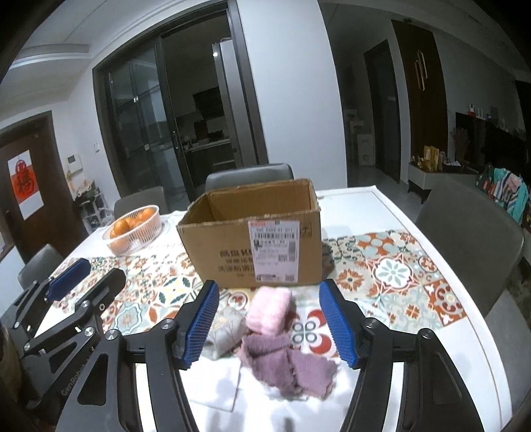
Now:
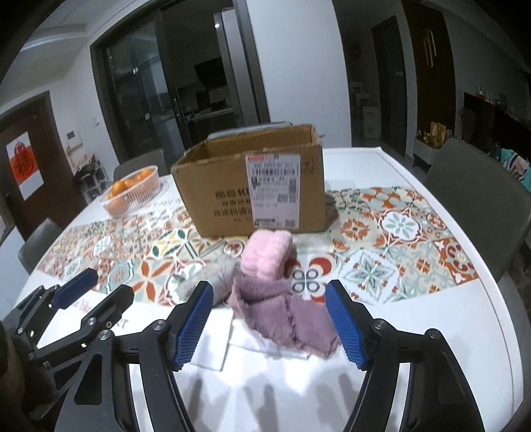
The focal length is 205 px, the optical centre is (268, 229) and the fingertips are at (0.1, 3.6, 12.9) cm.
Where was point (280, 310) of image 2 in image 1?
[282, 362]
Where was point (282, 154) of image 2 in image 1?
[282, 220]
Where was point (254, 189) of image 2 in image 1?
[256, 250]
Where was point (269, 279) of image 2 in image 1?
[272, 335]
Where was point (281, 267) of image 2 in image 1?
[282, 322]
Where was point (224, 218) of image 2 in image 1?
[228, 273]
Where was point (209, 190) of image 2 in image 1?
[214, 249]
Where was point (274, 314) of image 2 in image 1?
[277, 366]
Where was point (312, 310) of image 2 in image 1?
[311, 361]
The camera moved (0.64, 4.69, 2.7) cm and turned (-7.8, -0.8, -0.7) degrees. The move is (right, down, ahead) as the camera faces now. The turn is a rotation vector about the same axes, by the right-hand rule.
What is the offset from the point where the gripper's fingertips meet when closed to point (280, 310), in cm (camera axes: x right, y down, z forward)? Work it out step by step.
In image 1: (282, 362)
Lens distortion: too large to triangulate
Depth ≈ 19.4 cm
Right of the camera ≈ 1.2 cm
Down from the camera ≈ 8.1 cm
From the fingertips = (right, down, depth) - fingertips = (1.2, 8.1, 19.4) - (0.1, 3.6, 12.9) = (1.1, 4.5, 6.5) cm
Between the fingers? no
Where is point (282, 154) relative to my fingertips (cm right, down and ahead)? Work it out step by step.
In image 1: (282, 220)
Lens distortion: too large to triangulate
Depth ≈ 25.2 cm
Right of the camera ≈ 1.8 cm
Down from the camera ≈ -9.7 cm
From the fingertips = (right, down, depth) - fingertips = (1.8, -9.7, 25.2) - (0.1, 3.6, 12.9) = (1.7, -13.3, 12.3) cm
Between the fingers? no
